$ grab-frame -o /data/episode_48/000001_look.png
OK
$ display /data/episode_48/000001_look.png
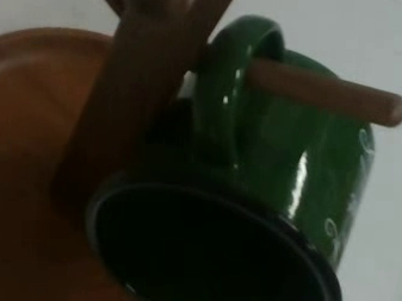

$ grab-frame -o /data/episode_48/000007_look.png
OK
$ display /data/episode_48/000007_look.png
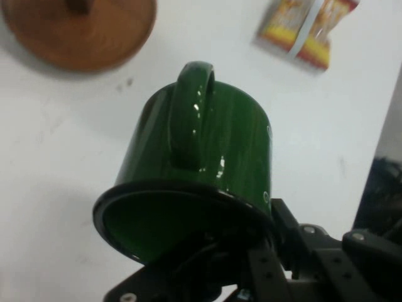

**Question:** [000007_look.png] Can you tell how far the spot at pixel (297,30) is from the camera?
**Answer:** about 407mm

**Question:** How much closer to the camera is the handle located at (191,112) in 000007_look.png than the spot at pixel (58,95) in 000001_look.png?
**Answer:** 218mm

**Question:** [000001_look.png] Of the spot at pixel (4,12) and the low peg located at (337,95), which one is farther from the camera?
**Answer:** the spot at pixel (4,12)

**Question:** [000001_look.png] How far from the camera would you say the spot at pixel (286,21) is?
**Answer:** about 426mm

